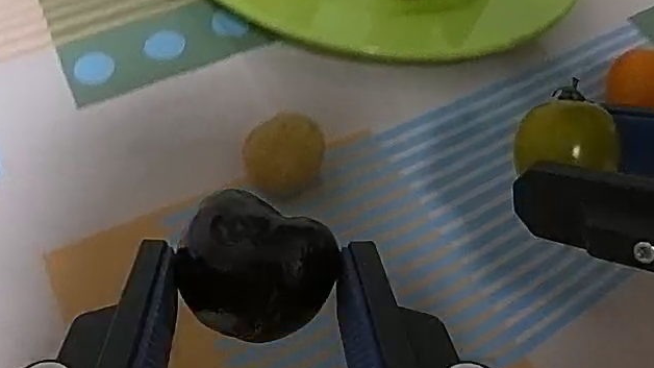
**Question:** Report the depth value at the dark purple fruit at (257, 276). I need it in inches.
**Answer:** 4.3 inches.

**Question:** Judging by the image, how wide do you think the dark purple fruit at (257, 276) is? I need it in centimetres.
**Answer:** 2.9 centimetres.

